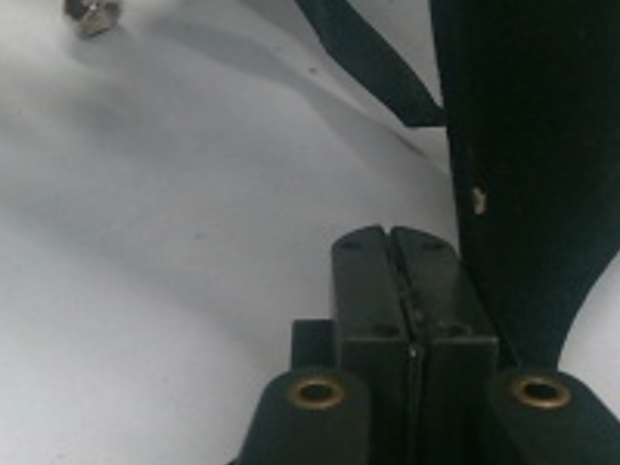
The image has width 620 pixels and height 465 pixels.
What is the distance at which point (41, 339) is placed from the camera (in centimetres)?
11.3

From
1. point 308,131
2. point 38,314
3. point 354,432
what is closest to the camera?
point 354,432

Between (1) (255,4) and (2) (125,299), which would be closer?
(2) (125,299)

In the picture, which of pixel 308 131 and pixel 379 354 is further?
pixel 308 131

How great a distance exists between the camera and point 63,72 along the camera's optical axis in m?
0.145

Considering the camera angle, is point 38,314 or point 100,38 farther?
point 100,38

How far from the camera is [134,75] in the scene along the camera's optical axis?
14.4 centimetres

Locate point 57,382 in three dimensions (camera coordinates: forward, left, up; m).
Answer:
(0.109, 0.040, -0.024)

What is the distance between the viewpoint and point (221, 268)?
12.0cm

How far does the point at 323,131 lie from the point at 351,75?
0.052ft

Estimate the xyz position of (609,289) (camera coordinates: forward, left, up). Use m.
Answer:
(0.117, -0.053, -0.010)

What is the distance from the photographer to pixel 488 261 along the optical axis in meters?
0.083

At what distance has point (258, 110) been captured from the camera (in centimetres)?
13.9

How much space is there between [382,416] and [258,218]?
0.195 ft

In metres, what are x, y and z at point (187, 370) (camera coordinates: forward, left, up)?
(0.110, 0.020, -0.023)

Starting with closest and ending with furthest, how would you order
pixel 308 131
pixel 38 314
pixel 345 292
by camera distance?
pixel 345 292
pixel 38 314
pixel 308 131

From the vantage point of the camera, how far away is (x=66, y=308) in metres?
0.116

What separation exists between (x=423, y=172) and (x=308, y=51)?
0.039 m

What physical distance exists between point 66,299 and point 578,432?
0.287 feet

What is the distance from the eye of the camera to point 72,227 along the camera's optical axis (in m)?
0.124

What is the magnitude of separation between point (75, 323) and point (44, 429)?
0.018 meters

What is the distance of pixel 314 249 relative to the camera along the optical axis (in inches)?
4.80

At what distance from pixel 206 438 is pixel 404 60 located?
0.088 meters
